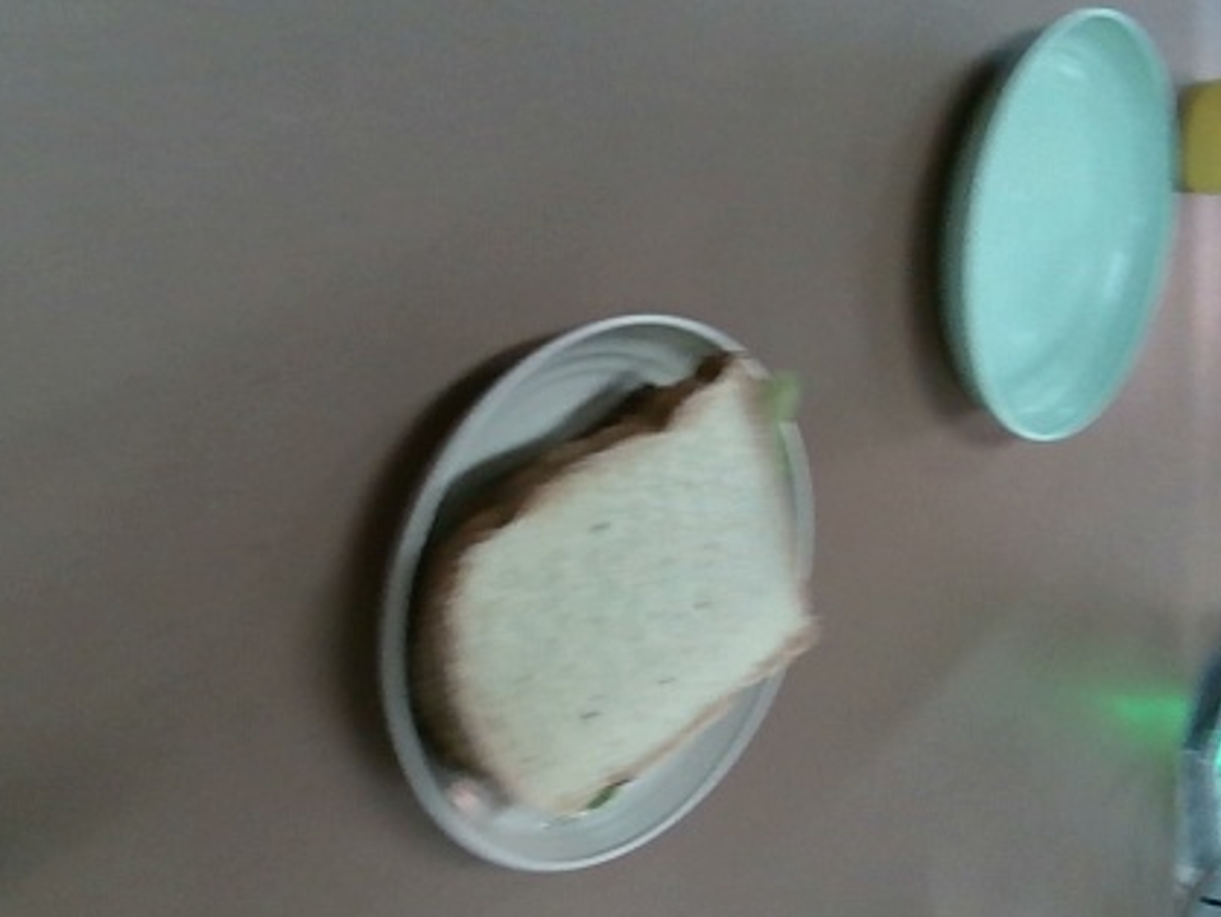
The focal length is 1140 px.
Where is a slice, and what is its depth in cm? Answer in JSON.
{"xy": [620, 591], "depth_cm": 35.1}
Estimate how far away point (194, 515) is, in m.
0.32
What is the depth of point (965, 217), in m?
0.48
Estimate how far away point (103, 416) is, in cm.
29.5
